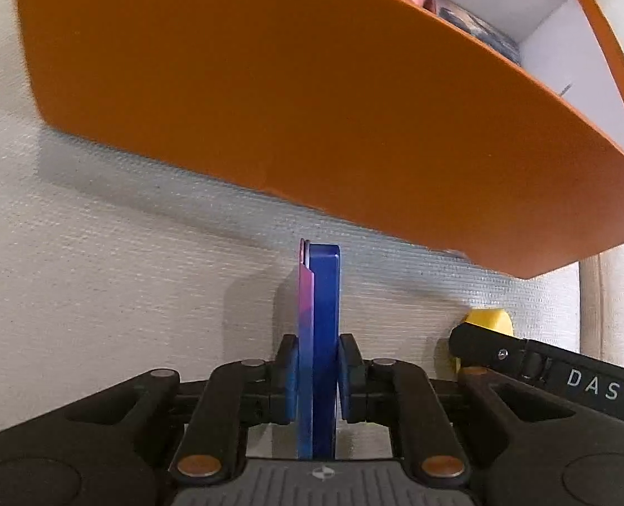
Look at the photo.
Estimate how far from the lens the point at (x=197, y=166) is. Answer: Approx. 18.7 cm.
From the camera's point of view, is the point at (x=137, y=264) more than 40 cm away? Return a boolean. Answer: False
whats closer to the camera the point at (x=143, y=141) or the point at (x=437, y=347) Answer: The point at (x=143, y=141).
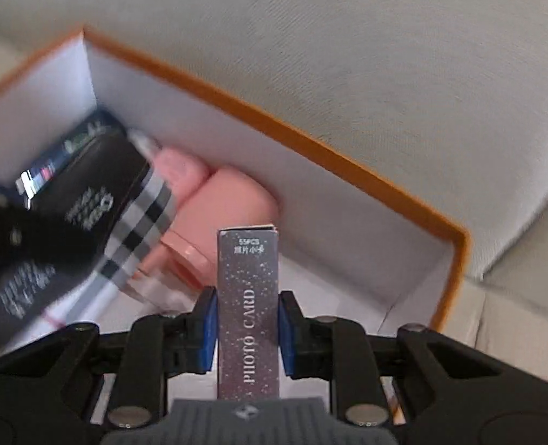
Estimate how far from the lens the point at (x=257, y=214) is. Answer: Approx. 28.0 cm.
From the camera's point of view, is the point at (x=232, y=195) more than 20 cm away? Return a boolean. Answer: True
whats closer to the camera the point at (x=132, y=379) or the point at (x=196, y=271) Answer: The point at (x=132, y=379).
